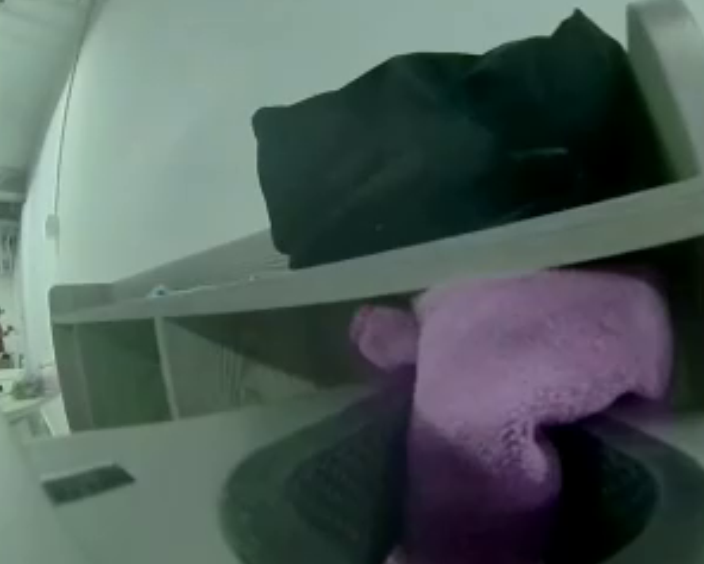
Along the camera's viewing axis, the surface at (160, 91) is 575 mm out.
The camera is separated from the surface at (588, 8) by 144 mm.
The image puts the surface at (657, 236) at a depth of 55 mm.
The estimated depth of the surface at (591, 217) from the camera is 64 mm.
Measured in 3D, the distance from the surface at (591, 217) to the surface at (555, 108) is 53 mm.
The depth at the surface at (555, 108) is 93 mm.
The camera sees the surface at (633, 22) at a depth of 55 mm.
